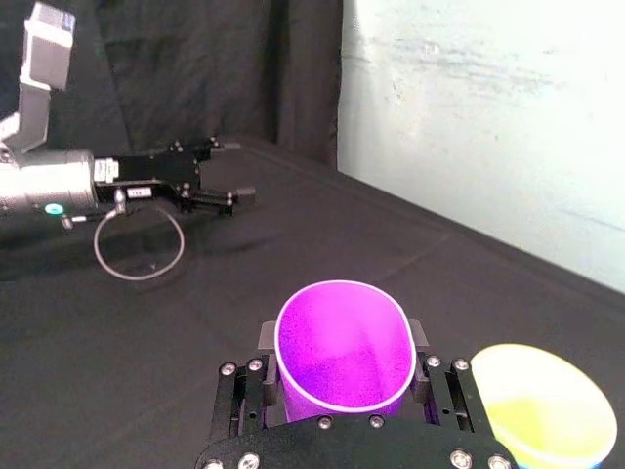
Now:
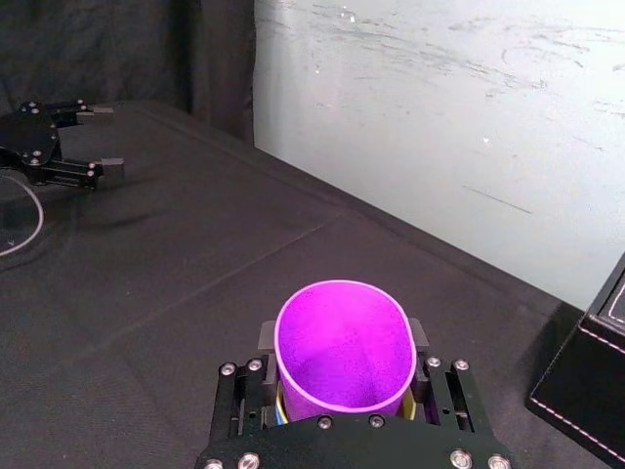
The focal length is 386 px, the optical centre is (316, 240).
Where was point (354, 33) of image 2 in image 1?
[439, 63]
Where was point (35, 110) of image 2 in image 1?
[180, 149]
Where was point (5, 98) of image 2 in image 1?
[127, 139]
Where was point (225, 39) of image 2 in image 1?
[311, 76]
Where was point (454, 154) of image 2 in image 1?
[549, 177]
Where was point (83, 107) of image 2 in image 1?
[216, 144]
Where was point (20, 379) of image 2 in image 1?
[186, 386]
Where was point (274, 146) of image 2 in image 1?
[353, 171]
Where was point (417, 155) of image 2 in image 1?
[506, 179]
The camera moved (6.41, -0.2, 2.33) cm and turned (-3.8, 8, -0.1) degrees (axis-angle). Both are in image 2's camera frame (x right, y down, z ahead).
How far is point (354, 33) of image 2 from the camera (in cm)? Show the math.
Match in image 1: (439, 63)
Lens distortion: small
With the camera's turn undone = (439, 63) rotated by (3.8, -8, 0.1) degrees = (385, 38)
Shift in x = 385 − 354 = 31 px
Pixels from centre = 385 − 316 = 69 px
Depth = (focal length × move right − pixels from centre × move ahead) / shift = (386 × 6.41 − 69 × 2.33) / 31 = (2474.26 − 160.77) / 31 = 2313.49 / 31 = 74.6 cm
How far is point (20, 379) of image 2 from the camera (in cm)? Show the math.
Match in image 1: (186, 386)
Lens distortion: small
With the camera's turn undone = (186, 386) rotated by (3.8, -8, 0.1) degrees = (126, 365)
Shift in x = 126 − 20 = 106 px
Pixels from centre = 126 − 316 = -190 px
Depth = (focal length × move right − pixels from centre × move ahead) / shift = (386 × 6.41 − (-190) × 2.33) / 106 = (2474.26 − (-442.7)) / 106 = 2916.96 / 106 = 27.5 cm
